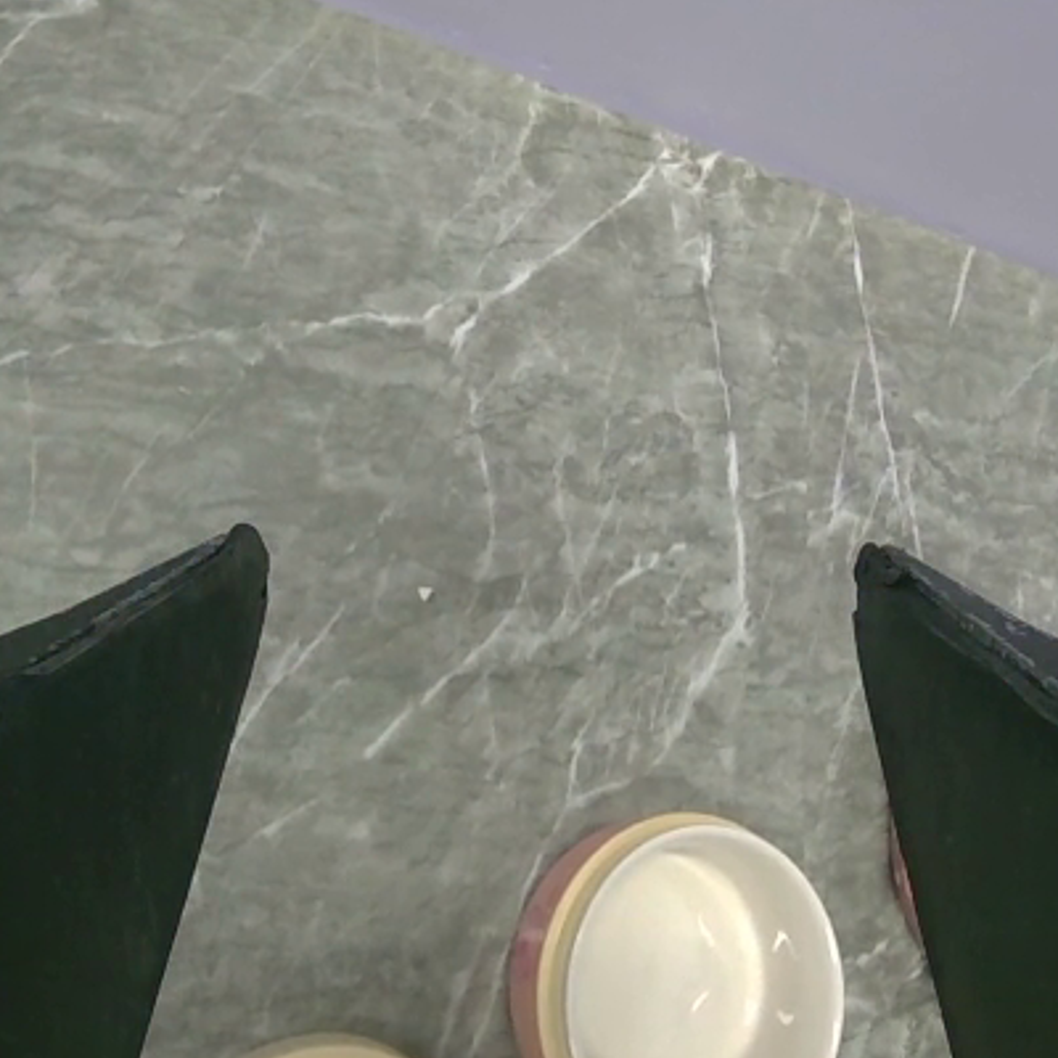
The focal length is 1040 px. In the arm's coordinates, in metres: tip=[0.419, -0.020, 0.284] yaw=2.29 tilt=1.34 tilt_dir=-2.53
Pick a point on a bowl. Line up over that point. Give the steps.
Bowl: pixel (673, 945)
Where the gripper would land: (269, 767)
Gap right in the picture ~ 0.155 m
Gap up in the picture ~ -0.058 m
Picture right, in the arm's axes = (cos(yaw), sin(yaw)) = (cos(2.29), sin(2.29)) = (-0.659, 0.752)
Picture up, in the arm's axes = (-sin(yaw), cos(yaw)) = (-0.752, -0.659)
Move = gap right * picture right + gap up * picture up = 0.155 * (-0.659, 0.752) + (-0.058) * (-0.752, -0.659) = (-0.059, 0.155) m
Goal = tip + move = (0.419, -0.020) + (-0.059, 0.155) = (0.360, 0.135) m
Length of the move = sqrt((-0.059)**2 + 0.155**2) = 0.166 m
Lined up to begin with (within 0.02 m)? 0.166 >= 0.02, so no
